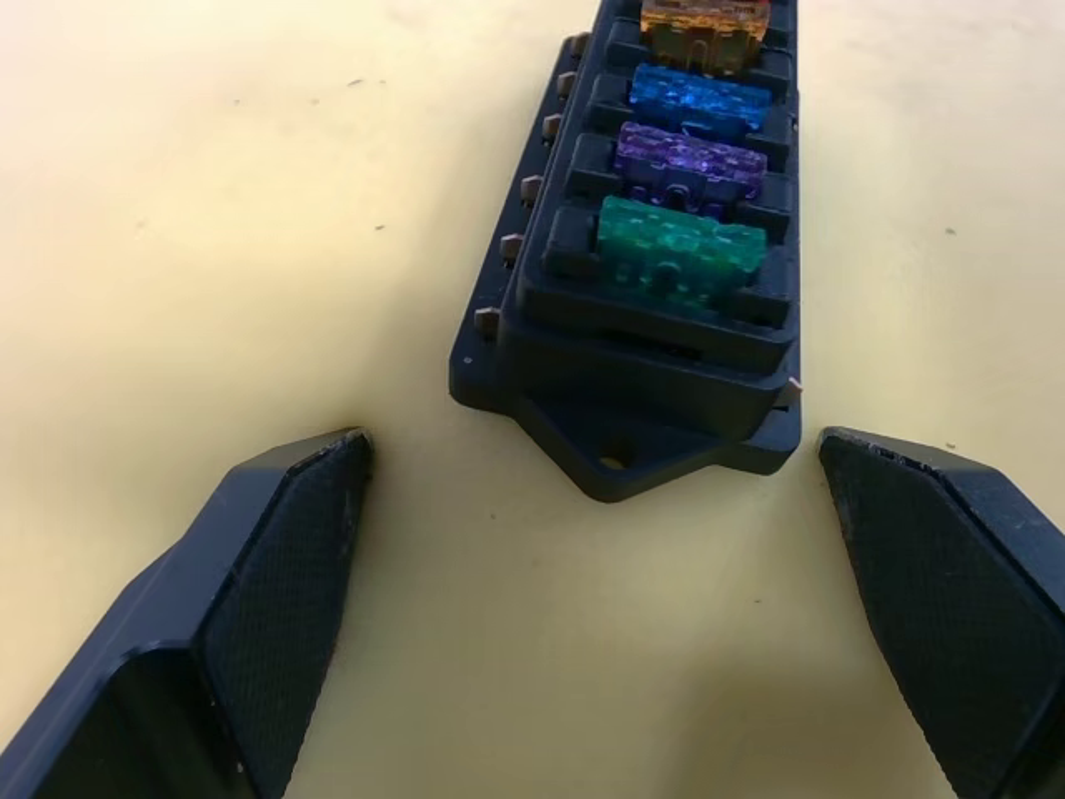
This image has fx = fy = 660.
Turn the image upside down: which of the blue fuse at (674, 100) or the green fuse at (674, 257) would now appear lower? Format: JSON
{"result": "the blue fuse"}
If paint floods the photo upward from the bottom, does the blue fuse at (674, 100) stay clear of it longer than the green fuse at (674, 257)? Format: JSON
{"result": "yes"}
